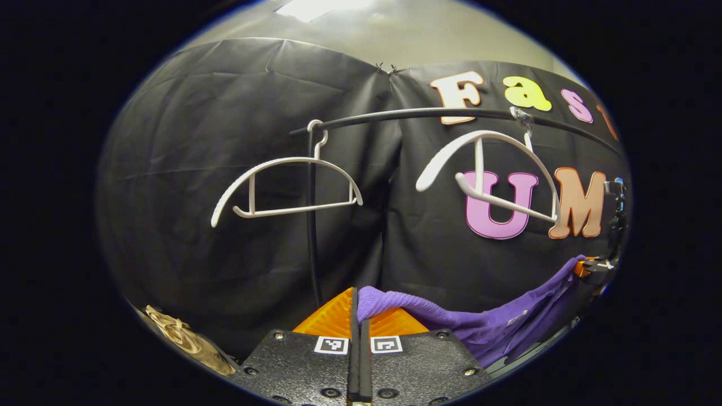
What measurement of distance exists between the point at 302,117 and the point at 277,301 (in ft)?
2.502

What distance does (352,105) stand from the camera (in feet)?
2.406

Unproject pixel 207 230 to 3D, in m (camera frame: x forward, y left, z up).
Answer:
(0.357, 0.410, -0.074)

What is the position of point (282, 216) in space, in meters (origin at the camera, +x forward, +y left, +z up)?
(0.537, 0.244, -0.036)

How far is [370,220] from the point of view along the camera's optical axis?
0.832m

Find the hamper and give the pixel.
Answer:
(185,339)

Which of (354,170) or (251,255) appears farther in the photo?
(354,170)

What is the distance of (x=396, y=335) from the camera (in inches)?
2.39

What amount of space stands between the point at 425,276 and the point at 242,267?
76.4 centimetres

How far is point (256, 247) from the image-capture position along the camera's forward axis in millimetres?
482

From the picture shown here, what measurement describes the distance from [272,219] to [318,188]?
19.8 cm

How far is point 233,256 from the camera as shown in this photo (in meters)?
0.424

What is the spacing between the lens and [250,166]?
1.408 ft

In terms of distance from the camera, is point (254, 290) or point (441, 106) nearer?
point (254, 290)

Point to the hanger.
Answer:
(491,175)

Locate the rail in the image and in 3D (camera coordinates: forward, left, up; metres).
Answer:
(428, 114), at (0.232, -0.107, 0.162)

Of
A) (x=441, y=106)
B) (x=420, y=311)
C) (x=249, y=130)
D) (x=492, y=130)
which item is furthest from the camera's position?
(x=441, y=106)

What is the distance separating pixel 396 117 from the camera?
253 mm

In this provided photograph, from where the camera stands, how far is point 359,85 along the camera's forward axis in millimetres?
775

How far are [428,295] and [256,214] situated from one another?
0.844 m

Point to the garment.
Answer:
(496, 330)
